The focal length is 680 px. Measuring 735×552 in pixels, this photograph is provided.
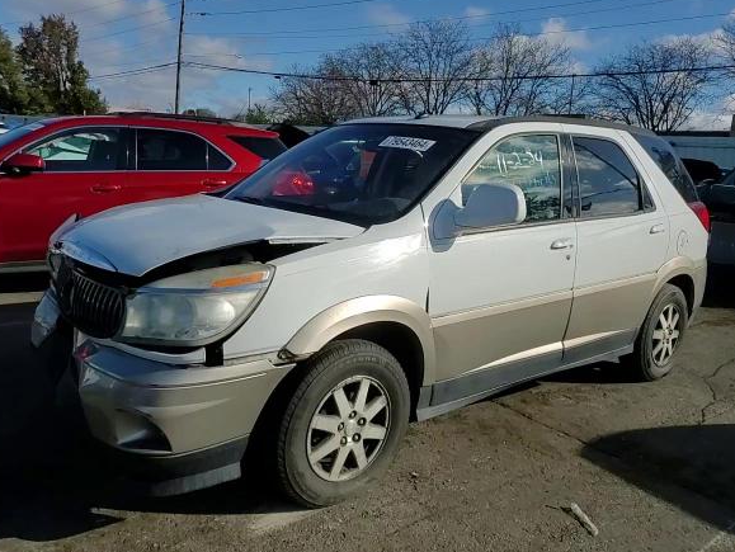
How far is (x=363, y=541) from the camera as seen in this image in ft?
9.37

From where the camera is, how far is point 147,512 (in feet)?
9.79

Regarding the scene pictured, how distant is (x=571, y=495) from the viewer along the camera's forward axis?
333cm

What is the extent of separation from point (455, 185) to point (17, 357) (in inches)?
131

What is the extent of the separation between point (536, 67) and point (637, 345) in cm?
4789

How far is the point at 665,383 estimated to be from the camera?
5.00 m

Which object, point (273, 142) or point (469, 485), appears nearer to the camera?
point (469, 485)

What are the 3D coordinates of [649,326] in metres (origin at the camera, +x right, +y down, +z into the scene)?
(1.96, 0.35, 4.71)

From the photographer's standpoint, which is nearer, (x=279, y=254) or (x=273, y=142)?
(x=279, y=254)

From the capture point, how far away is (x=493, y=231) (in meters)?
3.47

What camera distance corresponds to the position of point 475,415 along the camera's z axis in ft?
13.8

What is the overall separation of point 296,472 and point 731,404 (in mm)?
3345

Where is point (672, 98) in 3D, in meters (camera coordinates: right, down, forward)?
(26.10, -15.23, 57.80)

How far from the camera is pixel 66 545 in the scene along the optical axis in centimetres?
272

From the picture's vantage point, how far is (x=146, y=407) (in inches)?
97.7

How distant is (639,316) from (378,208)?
225cm

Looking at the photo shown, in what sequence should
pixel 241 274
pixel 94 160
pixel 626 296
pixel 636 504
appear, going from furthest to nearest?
pixel 94 160
pixel 626 296
pixel 636 504
pixel 241 274

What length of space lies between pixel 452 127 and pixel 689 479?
226 cm

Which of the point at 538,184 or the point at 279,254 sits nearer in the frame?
the point at 279,254

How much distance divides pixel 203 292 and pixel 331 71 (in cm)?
5370

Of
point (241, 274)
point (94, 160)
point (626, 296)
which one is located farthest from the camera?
point (94, 160)

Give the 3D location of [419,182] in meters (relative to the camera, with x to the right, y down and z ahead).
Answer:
(0.26, -0.48, 3.44)

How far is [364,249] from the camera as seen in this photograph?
3.00 metres
